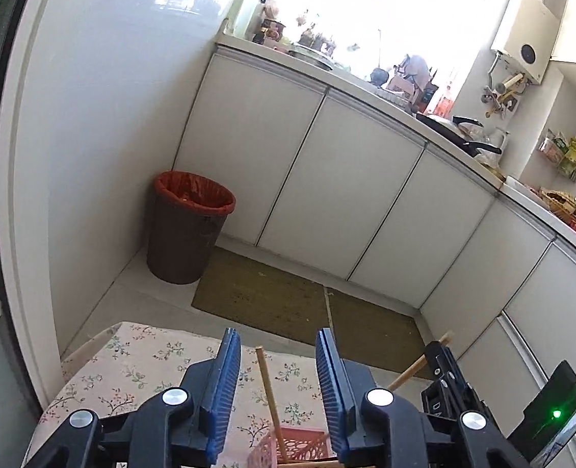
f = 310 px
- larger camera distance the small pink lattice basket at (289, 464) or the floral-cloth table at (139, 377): floral-cloth table
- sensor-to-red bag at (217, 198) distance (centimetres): 103.7
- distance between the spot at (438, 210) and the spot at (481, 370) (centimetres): 62.7
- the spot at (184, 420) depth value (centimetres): 6.7
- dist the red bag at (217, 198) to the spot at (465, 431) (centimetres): 103.3
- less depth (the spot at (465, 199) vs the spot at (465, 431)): spot at (465, 431)
